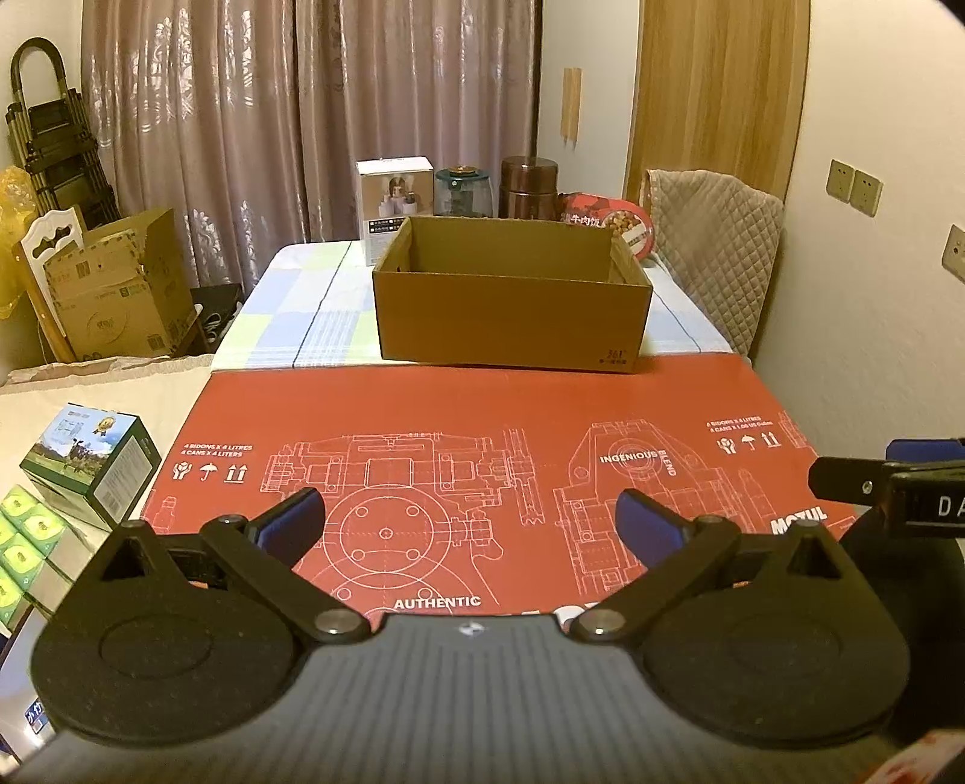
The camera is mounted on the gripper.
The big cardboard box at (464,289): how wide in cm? 33.0 centimeters
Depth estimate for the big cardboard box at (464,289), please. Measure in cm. Close to 51.0 centimeters.
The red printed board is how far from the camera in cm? That's 42.5 centimeters.
